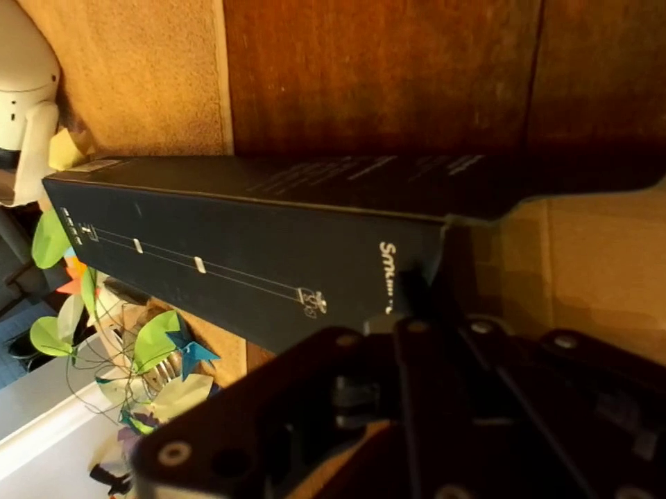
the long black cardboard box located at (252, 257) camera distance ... 9 inches
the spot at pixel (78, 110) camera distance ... 20 inches
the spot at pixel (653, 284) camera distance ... 7 inches
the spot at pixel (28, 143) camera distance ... 19 inches
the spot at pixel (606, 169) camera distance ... 6 inches
